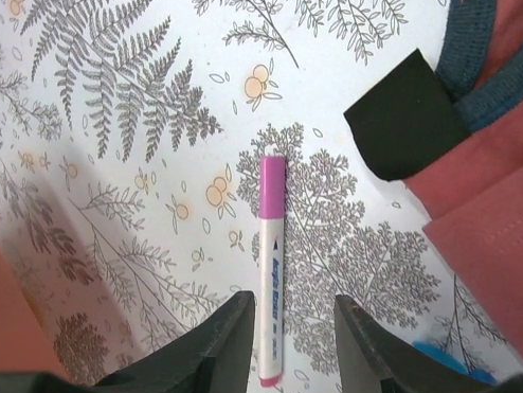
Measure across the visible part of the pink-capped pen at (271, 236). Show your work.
Real span ≈ 12.1 cm
Endpoints: (269, 386), (273, 156)
Apparent span = √((273 − 269)² + (386 − 156)²) = 230 px
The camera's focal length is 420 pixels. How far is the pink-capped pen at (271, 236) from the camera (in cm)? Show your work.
Depth = focal length × real span / apparent span = 420 × 12.1 / 230 = 22.1 cm
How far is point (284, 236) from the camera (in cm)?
21.4
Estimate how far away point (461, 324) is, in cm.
18.8
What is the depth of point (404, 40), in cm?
17.4
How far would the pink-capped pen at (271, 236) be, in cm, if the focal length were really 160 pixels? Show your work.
Depth = focal length × real span / apparent span = 160 × 12.1 / 230 = 8.4 cm
